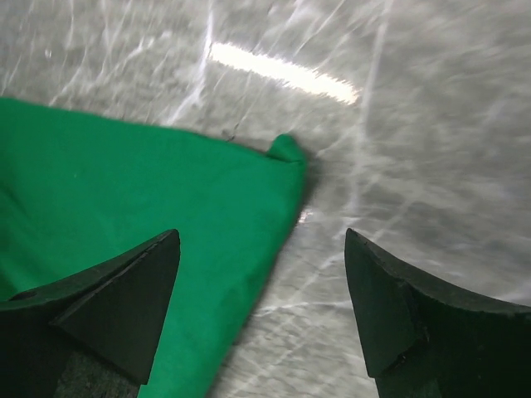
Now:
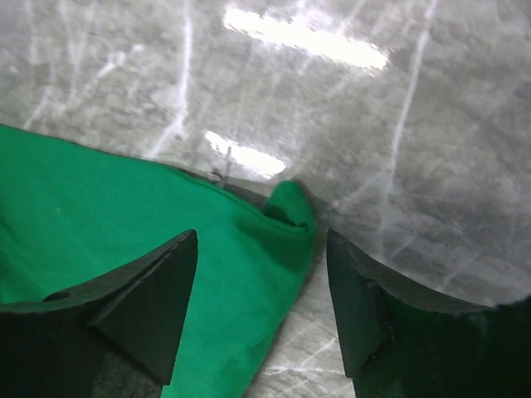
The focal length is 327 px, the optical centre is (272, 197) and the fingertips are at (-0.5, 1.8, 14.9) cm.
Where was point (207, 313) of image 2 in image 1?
[211, 253]
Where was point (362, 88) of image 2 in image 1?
[341, 63]
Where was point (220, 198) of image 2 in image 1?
[227, 154]
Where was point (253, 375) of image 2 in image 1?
[246, 315]
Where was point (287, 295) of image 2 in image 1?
[282, 230]
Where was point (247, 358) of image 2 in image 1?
[245, 289]
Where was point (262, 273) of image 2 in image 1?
[261, 212]
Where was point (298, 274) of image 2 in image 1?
[290, 210]
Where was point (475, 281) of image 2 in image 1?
[424, 207]
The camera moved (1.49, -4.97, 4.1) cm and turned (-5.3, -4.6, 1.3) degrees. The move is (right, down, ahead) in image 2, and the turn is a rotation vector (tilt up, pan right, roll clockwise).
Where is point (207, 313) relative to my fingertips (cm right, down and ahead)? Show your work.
Same point in image 1: (211, 253)
Lens distortion: small
With the camera's turn undone = (211, 253) rotated by (5.3, 4.6, -1.3) degrees = (239, 223)
Parallax in y = 223 - 313 = -90 px
Pixels from centre = 223 - 197 = 26 px
Depth = (focal length * move down - pixels from centre * move ahead) / parallax = (327 * (-4.97) - 26 * 4.1) / (-90) = (-1625.19 - 106.6) / (-90) = -1731.79 / (-90) = 19.2 cm
Right of the camera = (x - centre x) * depth / focal length = (207 - 272) * 19.2 / 327 = -3.8 cm
Down from the camera = (y - centre y) * depth / focal length = (313 - 197) * 19.2 / 327 = 6.8 cm
Offset = (right, down, depth) - fingertips = (-3.8, 6.8, 19.2) - (-0.5, 1.8, 14.9) = (-3.3, 5.0, 4.3) cm
Between the fingers? no
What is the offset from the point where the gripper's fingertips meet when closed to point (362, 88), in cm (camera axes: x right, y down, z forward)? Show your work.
Same point in image 1: (341, 63)
Lens distortion: small
With the camera's turn undone = (341, 63) rotated by (5.3, 4.6, -1.3) degrees = (369, 21)
Parallax in y = 21 - 88 = -67 px
Pixels from centre = 21 - 197 = -176 px
Depth = (focal length * move down - pixels from centre * move ahead) / parallax = (327 * (-4.97) - (-176) * 4.1) / (-67) = (-1625.19 - (-721.6)) / (-67) = -903.59 / (-67) = 13.5 cm
Right of the camera = (x - centre x) * depth / focal length = (362 - 272) * 13.5 / 327 = 3.7 cm
Down from the camera = (y - centre y) * depth / focal length = (88 - 197) * 13.5 / 327 = -4.5 cm
Offset = (right, down, depth) - fingertips = (3.7, -4.5, 13.5) - (-0.5, 1.8, 14.9) = (4.2, -6.3, -1.4) cm
Between the fingers? no
